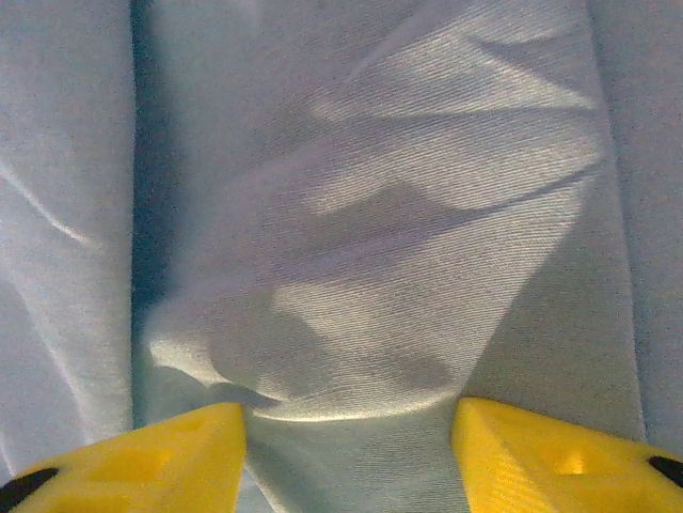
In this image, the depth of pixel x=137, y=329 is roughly 10.0cm.
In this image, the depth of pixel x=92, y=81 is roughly 8.3cm.
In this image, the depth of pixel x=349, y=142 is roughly 7.8cm.
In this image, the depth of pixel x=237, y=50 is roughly 8.5cm.
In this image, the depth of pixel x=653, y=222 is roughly 7.4cm.
